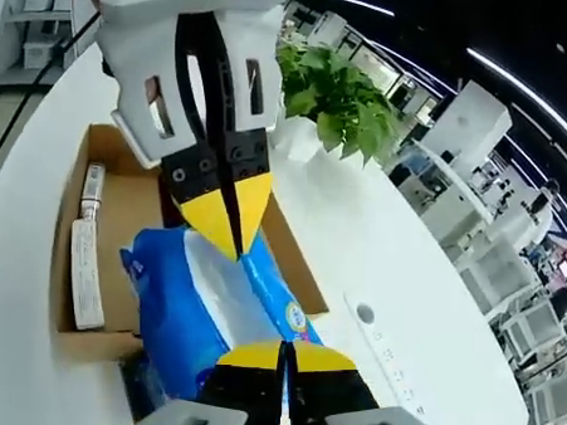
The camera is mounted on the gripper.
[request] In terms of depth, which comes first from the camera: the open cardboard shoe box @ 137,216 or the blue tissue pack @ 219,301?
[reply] the blue tissue pack
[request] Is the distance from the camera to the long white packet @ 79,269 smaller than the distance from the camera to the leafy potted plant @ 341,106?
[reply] yes
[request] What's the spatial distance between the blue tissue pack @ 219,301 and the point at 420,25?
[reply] 5766 mm
